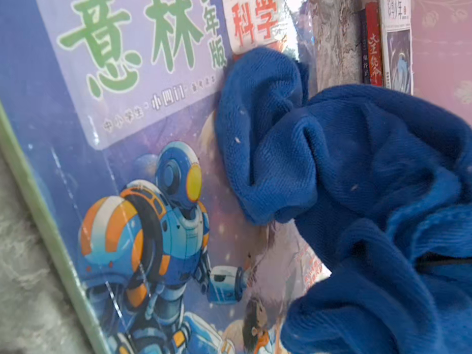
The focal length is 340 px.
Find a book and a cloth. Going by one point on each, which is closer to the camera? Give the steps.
Book: at (103, 10), depth ≈ 10.9 cm
Cloth: at (384, 178), depth ≈ 16.2 cm
Comparison: 10.9 < 16.2
Closer to the camera: book
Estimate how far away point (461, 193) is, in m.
0.147
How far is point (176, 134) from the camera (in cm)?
13.9
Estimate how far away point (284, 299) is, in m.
0.233
